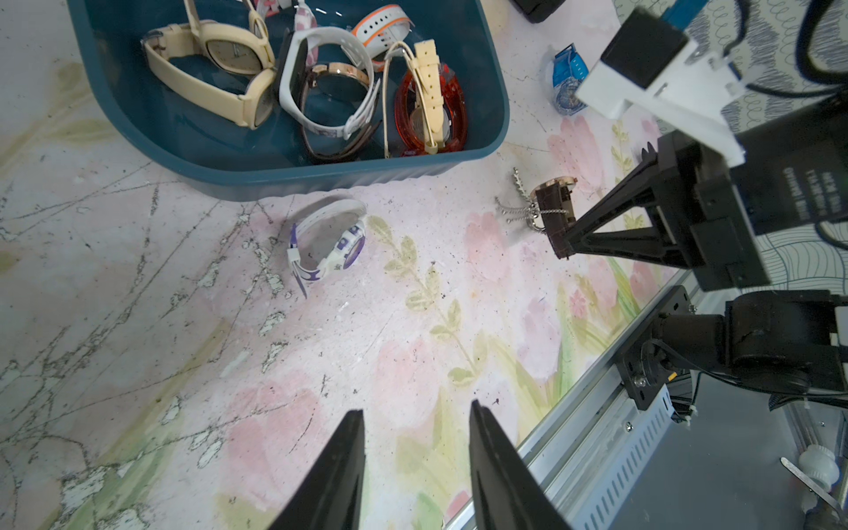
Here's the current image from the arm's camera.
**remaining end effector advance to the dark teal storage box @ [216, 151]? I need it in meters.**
0.139 meters.

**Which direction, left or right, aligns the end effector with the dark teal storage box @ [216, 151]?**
Left.

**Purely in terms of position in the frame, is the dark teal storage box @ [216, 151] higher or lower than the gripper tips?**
Higher.

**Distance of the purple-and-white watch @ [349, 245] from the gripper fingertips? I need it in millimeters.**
124 millimeters.

